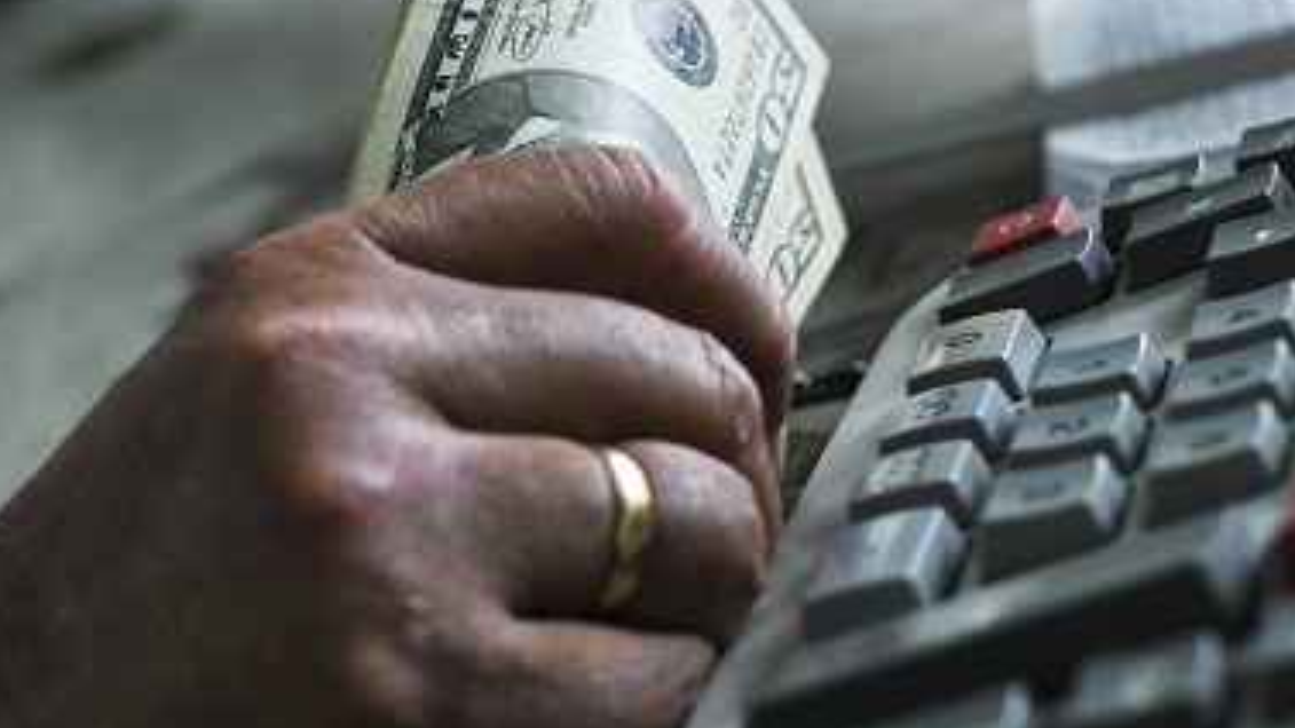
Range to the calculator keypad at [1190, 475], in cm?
I'd say 43.4 cm.
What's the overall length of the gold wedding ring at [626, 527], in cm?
I'd say 1.9 cm.
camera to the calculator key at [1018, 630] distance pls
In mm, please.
The depth is 420 mm.
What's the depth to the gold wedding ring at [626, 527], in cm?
Estimated at 47.2 cm.
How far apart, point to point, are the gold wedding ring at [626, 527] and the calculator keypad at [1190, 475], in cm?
Close to 7.1 cm.
